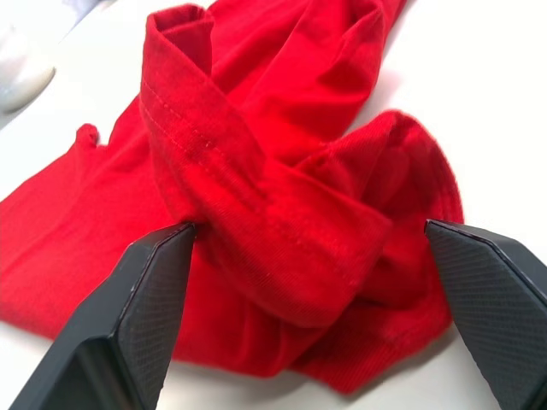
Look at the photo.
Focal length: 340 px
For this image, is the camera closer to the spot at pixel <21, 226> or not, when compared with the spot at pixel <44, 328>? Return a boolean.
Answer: False
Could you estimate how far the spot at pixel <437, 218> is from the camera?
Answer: 10.5 centimetres
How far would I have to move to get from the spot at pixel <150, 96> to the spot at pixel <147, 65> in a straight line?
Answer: 1.0 centimetres
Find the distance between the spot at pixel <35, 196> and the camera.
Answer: 24.0 centimetres
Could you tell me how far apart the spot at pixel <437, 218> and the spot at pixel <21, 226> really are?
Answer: 24.9 centimetres
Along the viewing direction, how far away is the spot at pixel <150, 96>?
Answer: 9.6 centimetres
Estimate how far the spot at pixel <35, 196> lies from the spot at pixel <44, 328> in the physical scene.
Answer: 12.2 centimetres
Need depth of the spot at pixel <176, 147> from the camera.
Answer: 9.0 centimetres
